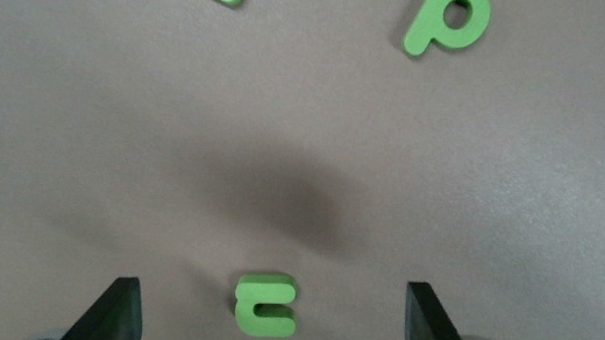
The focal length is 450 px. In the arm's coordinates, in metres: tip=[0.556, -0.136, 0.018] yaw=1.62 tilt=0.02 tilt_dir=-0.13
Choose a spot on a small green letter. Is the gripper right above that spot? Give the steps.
Small green letter: pixel (265, 305)
Spot straight below the gripper: (277, 281)
Gap right in the picture ~ -0.006 m
Gap up in the picture ~ -0.014 m
Picture right, in the arm's axes = (cos(yaw), sin(yaw)) = (cos(1.62), sin(1.62)) = (-0.049, 0.999)
Picture up, in the arm's axes = (-sin(yaw), cos(yaw)) = (-0.999, -0.049)
Move = gap right * picture right + gap up * picture up = -0.006 * (-0.049, 0.999) + (-0.014) * (-0.999, -0.049) = (0.014, -0.005) m
Target = tip + move = (0.556, -0.136) + (0.014, -0.005) = (0.570, -0.141) m
Length of the move = sqrt(0.014**2 + (-0.005)**2) = 0.015 m
Lined up (within 0.02 m)? 0.015 < 0.02, so yes
